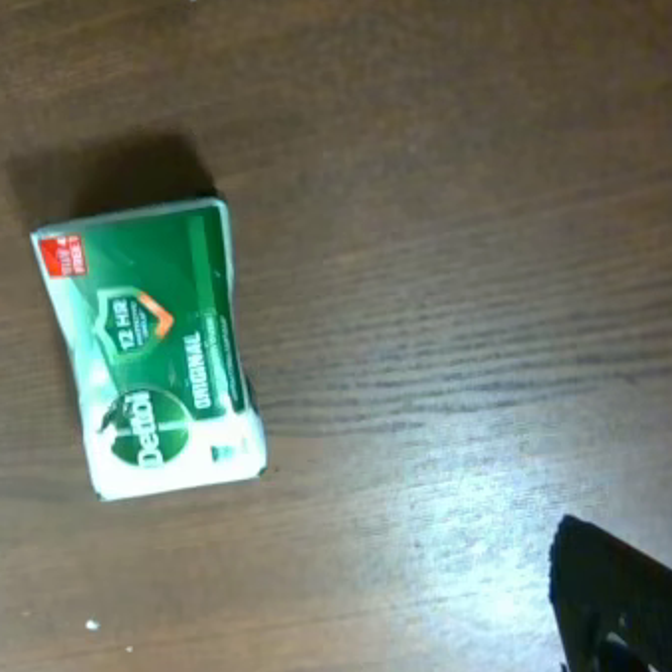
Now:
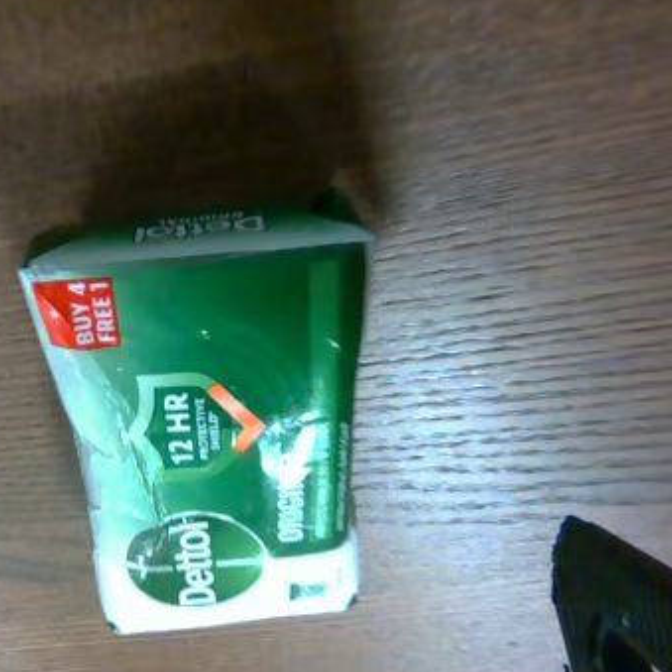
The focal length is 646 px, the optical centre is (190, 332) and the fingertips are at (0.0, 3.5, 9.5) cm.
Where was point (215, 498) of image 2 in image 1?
[150, 374]
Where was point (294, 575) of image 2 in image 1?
[211, 438]
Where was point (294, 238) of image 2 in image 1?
[178, 206]
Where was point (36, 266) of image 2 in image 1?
[40, 231]
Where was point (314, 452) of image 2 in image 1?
[207, 338]
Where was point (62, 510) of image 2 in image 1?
[67, 436]
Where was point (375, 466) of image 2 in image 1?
[282, 387]
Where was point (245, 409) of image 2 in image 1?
[160, 308]
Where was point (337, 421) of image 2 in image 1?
[218, 315]
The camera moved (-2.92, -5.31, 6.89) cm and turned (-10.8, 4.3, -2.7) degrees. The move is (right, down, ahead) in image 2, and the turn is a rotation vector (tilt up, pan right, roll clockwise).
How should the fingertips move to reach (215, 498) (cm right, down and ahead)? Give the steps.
Match in image 1: (150, 374)
Lens distortion: small
Without the rotation = (150, 374) rotated by (10.8, -4.3, 2.7) degrees = (101, 248)
Shift in y = 248 − 498 = -250 px
Pixels from centre = 248 − 332 = -84 px
Depth = (focal length × move down − pixels from centre × move ahead) / shift = (646 × (-5.31) − (-84) × 6.89) / (-250) = (-3430.26 − (-578.76)) / (-250) = -2851.5 / (-250) = 11.4 cm
Right of the camera = (x − centre x) × depth / focal length = (215 − 190) × 11.4 / 646 = 0.4 cm
Down from the camera = (y − centre y) × depth / focal length = (498 − 332) × 11.4 / 646 = 2.9 cm
Offset = (right, down, depth) − fingertips = (0.4, 2.9, 11.4) − (0.0, 3.5, 9.5) = (0.4, -0.6, 1.9) cm
Between the fingers? no
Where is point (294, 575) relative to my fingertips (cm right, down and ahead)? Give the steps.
Match in image 1: (211, 438)
Lens distortion: small
Without the rotation = (211, 438) rotated by (10.8, -4.3, 2.7) degrees = (160, 315)
Shift in y = 315 − 575 = -260 px
Pixels from centre = 315 − 332 = -17 px
Depth = (focal length × move down − pixels from centre × move ahead) / shift = (646 × (-5.31) − (-17) × 6.89) / (-260) = (-3430.26 − (-117.13)) / (-260) = -3313.13 / (-260) = 12.7 cm
Right of the camera = (x − centre x) × depth / focal length = (294 − 190) × 12.7 / 646 = 2.0 cm
Down from the camera = (y − centre y) × depth / focal length = (575 − 332) × 12.7 / 646 = 4.8 cm
Offset = (right, down, depth) − fingertips = (2.0, 4.8, 12.7) − (0.0, 3.5, 9.5) = (2.0, 1.3, 3.2) cm
Between the fingers? no
